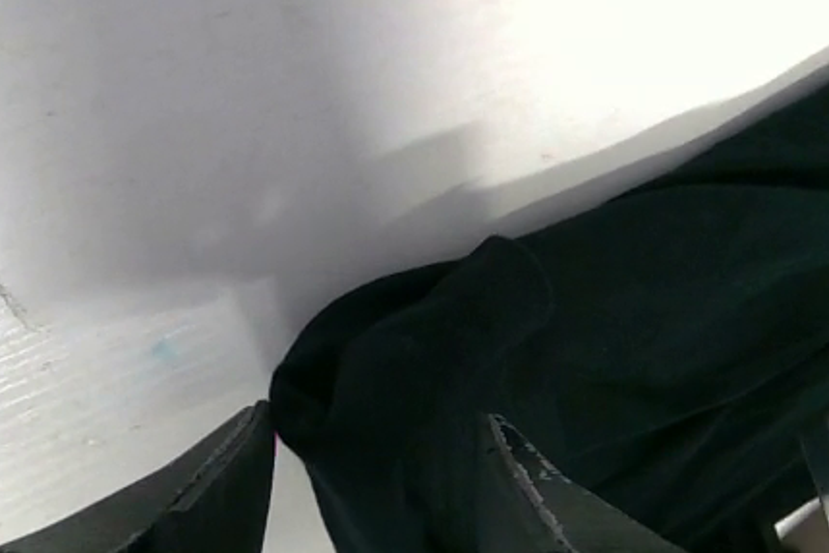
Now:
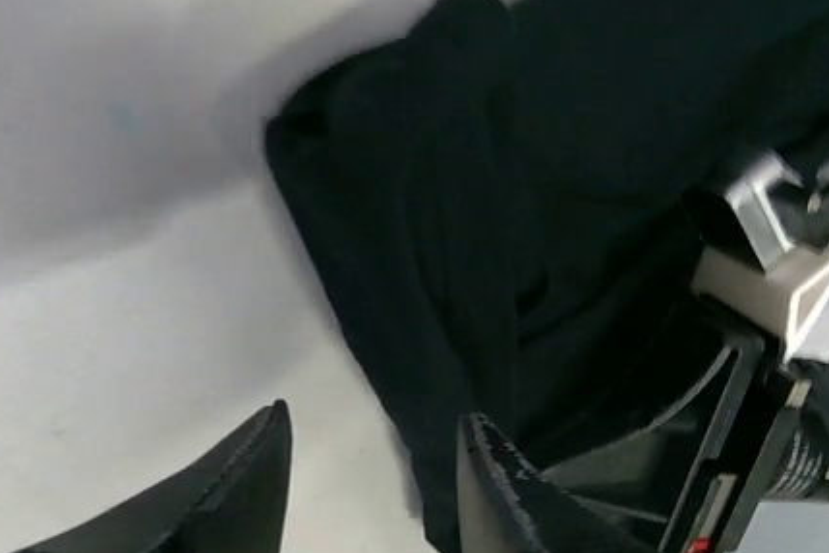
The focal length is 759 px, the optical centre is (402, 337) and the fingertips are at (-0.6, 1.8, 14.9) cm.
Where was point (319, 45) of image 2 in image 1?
[354, 270]
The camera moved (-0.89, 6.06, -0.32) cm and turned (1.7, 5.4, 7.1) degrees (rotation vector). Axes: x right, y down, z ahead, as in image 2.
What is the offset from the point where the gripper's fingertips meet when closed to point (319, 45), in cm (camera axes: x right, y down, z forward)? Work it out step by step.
In image 1: (354, 270)
Lens distortion: small
Without the rotation = (354, 270) rotated by (-1.7, -5.4, -7.1) degrees = (275, 303)
Disparity in y = 303 - 45 = 258 px
Pixels from centre = 303 - 337 = -34 px
Depth = (focal length · move down - pixels from centre · move ahead) / disparity = (759 · 6.06 - (-34) · (-0.32)) / 258 = (4599.54 - 10.88) / 258 = 4588.66 / 258 = 17.8 cm
Right of the camera = (x - centre x) · depth / focal length = (319 - 402) · 17.8 / 759 = -1.9 cm
Down from the camera = (y - centre y) · depth / focal length = (45 - 337) · 17.8 / 759 = -6.8 cm
From the fingertips = (right, down, depth) - fingertips = (-1.9, -6.8, 17.8) - (-0.6, 1.8, 14.9) = (-1.3, -8.6, 2.9) cm
Is that point where the fingertips would close? no
